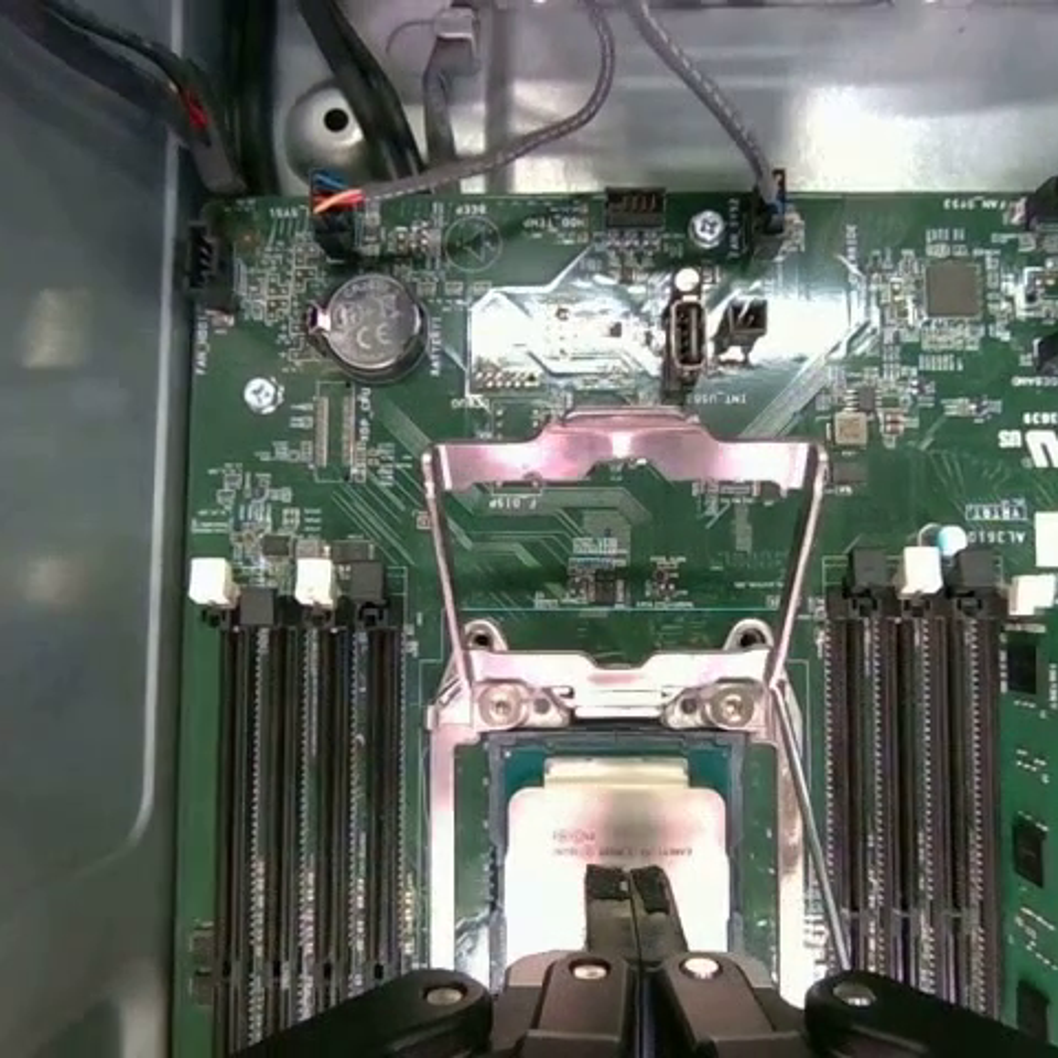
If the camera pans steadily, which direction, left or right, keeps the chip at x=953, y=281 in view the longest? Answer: Right
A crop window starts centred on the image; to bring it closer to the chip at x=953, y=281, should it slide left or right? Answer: Right
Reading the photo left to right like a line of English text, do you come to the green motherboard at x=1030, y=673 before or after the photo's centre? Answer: After
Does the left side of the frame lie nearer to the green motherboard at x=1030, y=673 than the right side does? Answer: No
